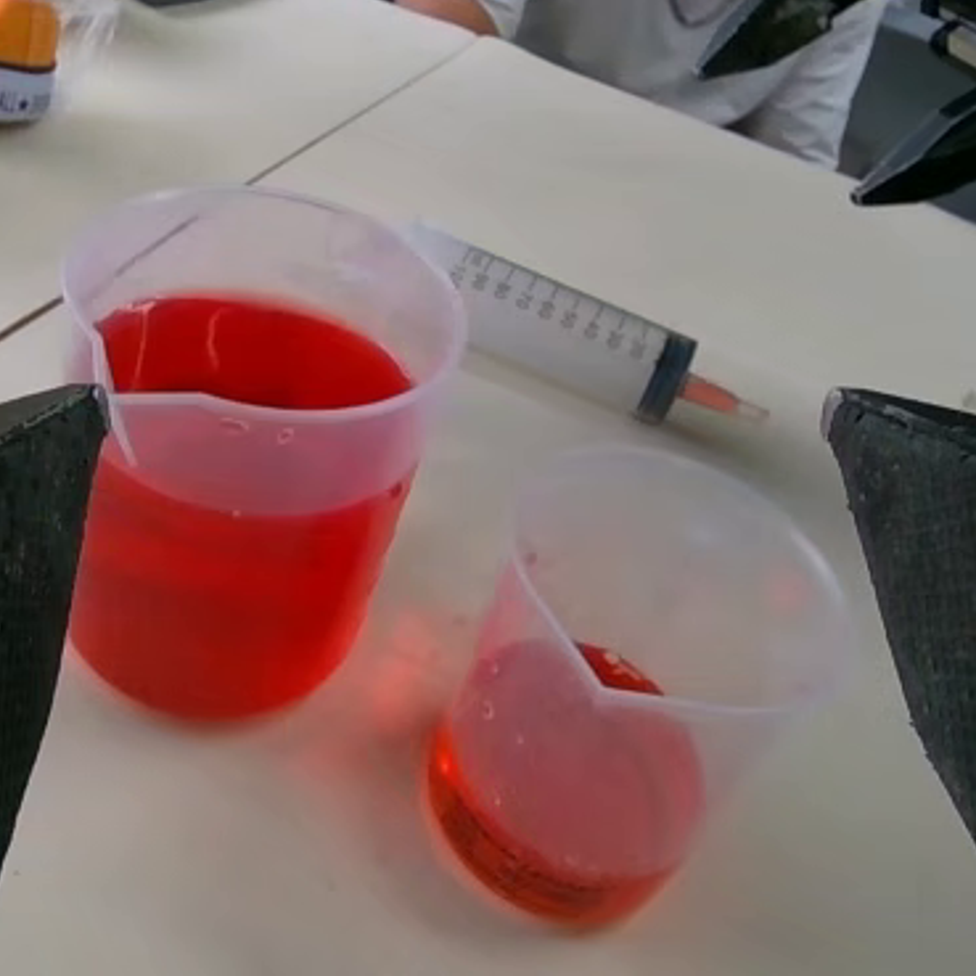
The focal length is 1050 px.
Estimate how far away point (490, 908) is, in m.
0.233
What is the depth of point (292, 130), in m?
0.538
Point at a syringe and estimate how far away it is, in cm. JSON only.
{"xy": [540, 326], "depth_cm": 39.9}
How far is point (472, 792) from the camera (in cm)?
22.6
